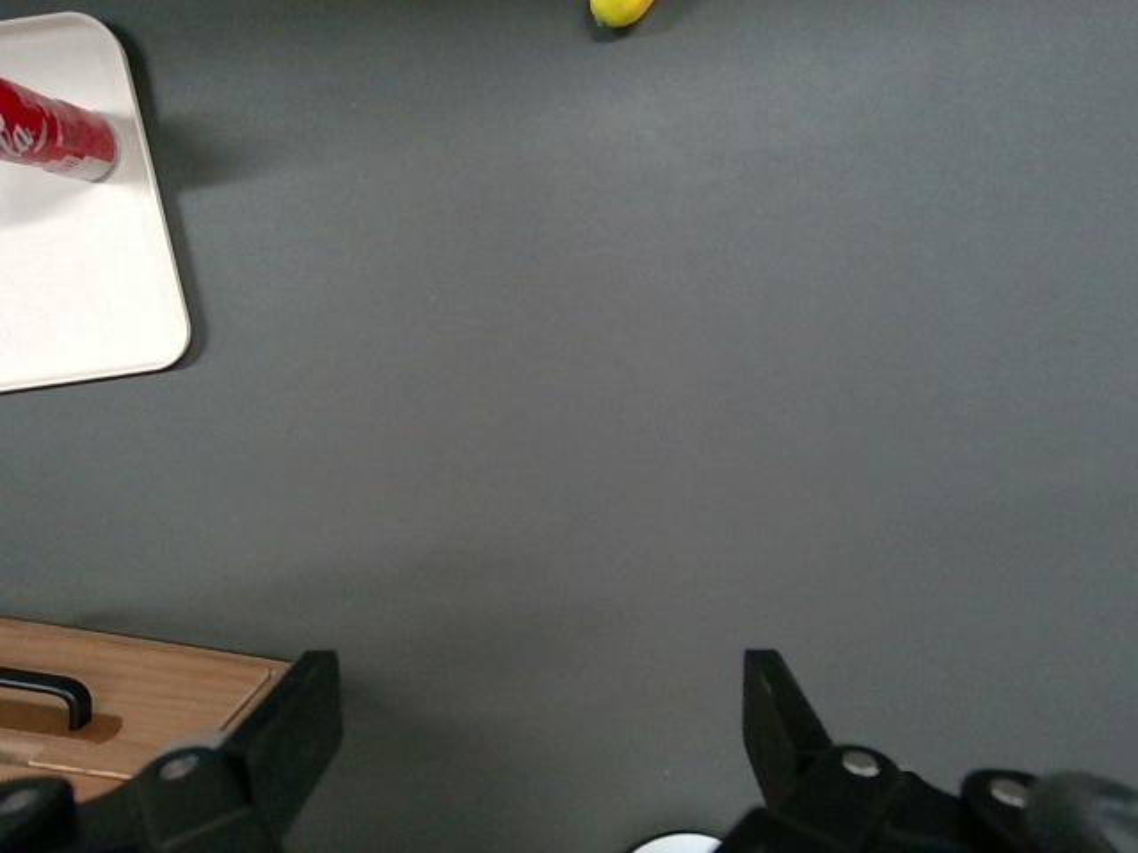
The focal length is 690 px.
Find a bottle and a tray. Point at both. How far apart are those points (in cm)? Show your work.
Bottle: at (54, 130), depth ≈ 44.9 cm
Tray: at (80, 286), depth ≈ 53.3 cm
Offset in the image plane ≈ 9.7 cm
Depth offset = 53.3 - 44.9 = 8.4 cm
Total distance = sqrt(offset in the image plane^2 + depth offset^2) = sqrt(9.7^2 + 8.4^2) = 12.8 cm
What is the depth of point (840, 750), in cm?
9.5
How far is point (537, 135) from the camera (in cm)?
52.4
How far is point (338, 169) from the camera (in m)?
0.525
